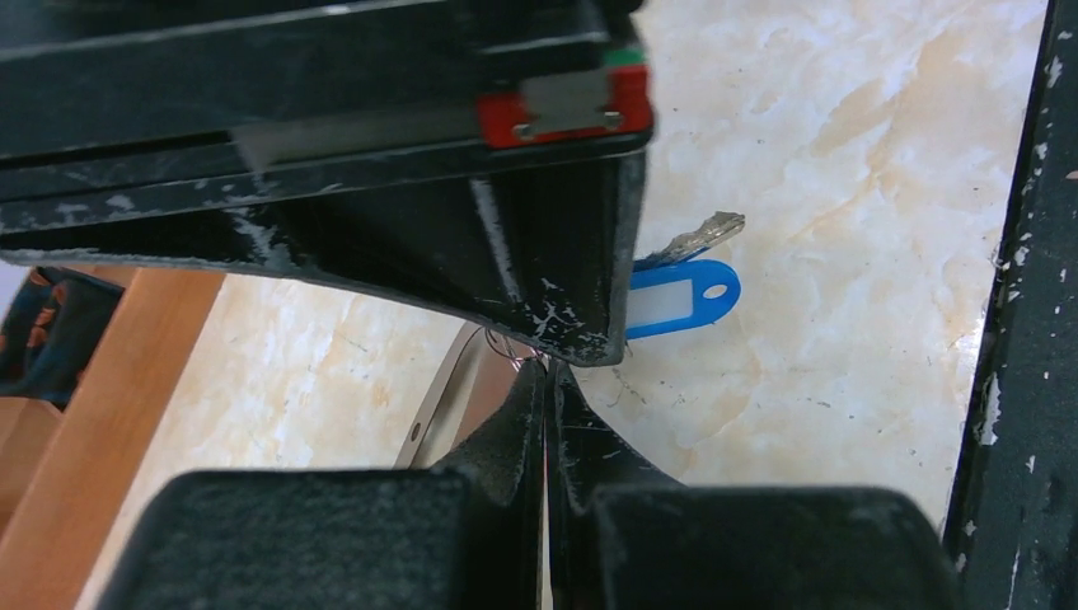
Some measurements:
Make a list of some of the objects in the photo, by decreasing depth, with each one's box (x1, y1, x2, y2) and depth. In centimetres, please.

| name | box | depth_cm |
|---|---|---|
| dark cloth | [0, 267, 123, 409] | 36.2 |
| wooden frame | [0, 269, 225, 609] | 31.9 |
| blue key tag | [627, 259, 741, 339] | 13.3 |
| black metal frame | [945, 0, 1078, 609] | 11.9 |
| black metal frame | [0, 0, 651, 365] | 6.4 |

